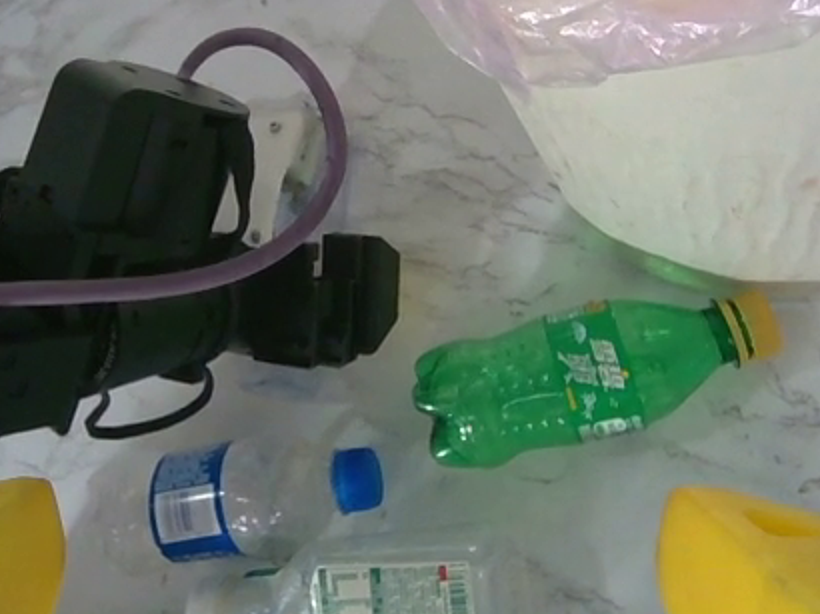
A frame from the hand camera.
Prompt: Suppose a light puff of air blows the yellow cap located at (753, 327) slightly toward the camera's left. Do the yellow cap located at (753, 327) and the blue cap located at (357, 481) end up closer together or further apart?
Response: closer together

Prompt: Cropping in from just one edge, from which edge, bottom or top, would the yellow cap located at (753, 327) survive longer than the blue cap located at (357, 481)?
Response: bottom

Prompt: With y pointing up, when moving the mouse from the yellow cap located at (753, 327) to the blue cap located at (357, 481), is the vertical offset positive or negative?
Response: negative

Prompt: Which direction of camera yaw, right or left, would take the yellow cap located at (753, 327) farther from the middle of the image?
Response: left

